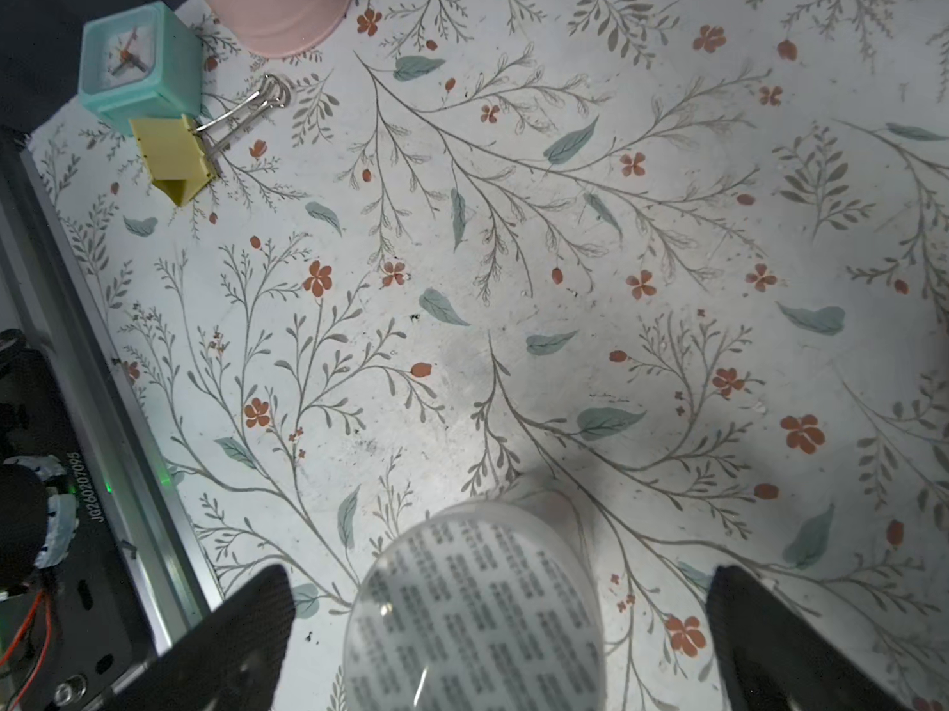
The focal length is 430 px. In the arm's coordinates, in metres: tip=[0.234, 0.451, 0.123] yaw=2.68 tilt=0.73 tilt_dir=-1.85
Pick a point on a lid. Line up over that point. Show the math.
Lid: pixel (472, 648)
Going straight down, the gripper lands at: (509, 592)
Error right in the picture ≈ -0.006 m
Error up in the picture ≈ -0.008 m
Picture right, in the arm's axes = (cos(yaw), sin(yaw)) = (cos(2.68), sin(2.68)) = (-0.895, 0.445)
Picture up, in the arm's axes = (-sin(yaw), cos(yaw)) = (-0.445, -0.895)
Move = error right · picture right + error up · picture up = -0.006 · (-0.895, 0.445) + (-0.008) · (-0.445, -0.895) = (0.009, 0.004) m
Target = tip + move = (0.234, 0.451) + (0.009, 0.004) = (0.243, 0.455) m
Length of the move = √(0.009² + 0.004²) = 0.010 m
Lined up to begin with (within 0.02 m)? 0.010 < 0.02, so yes
